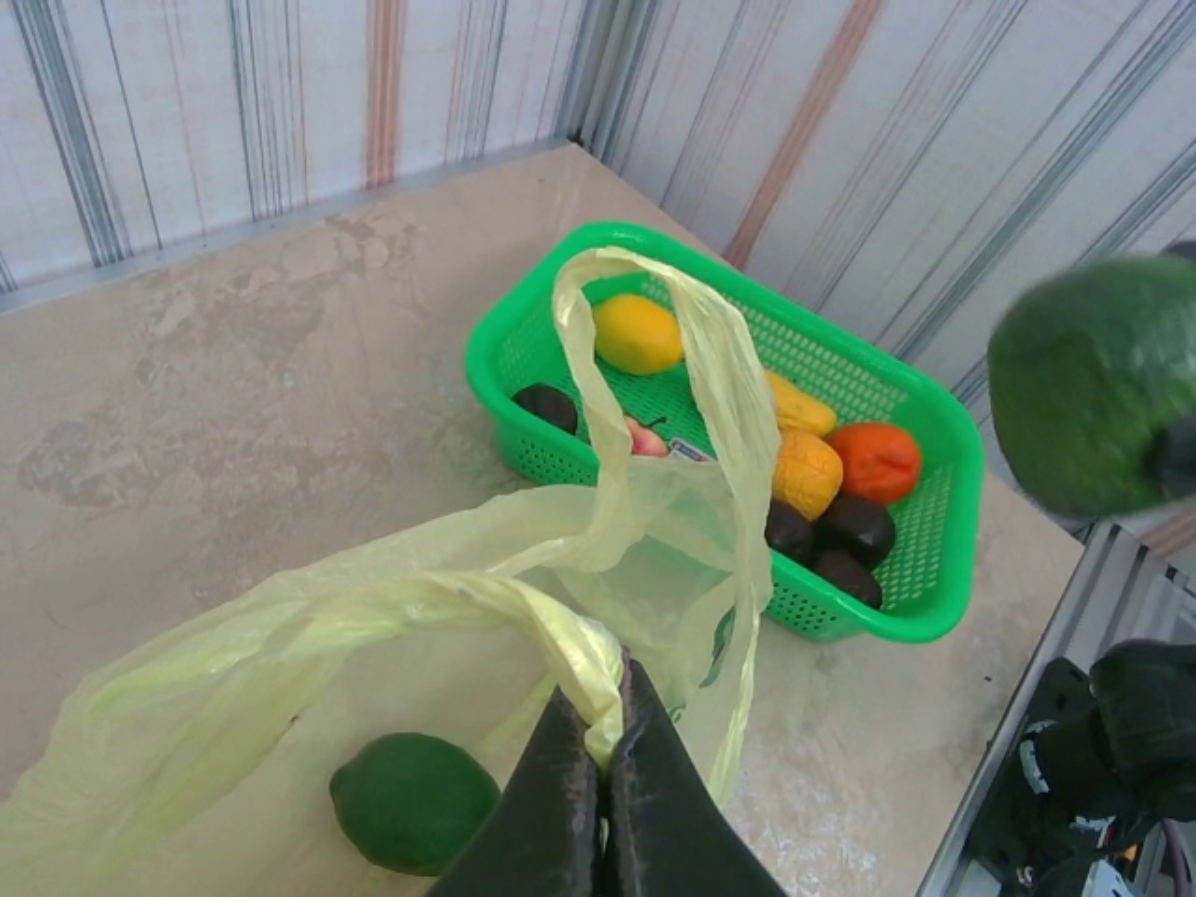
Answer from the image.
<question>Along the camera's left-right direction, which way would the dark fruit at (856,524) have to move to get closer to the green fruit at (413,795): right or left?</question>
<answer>left</answer>
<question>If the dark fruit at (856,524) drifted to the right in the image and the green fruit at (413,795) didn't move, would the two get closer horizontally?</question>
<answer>no</answer>
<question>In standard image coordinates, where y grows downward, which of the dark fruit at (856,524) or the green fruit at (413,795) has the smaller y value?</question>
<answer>the dark fruit</answer>
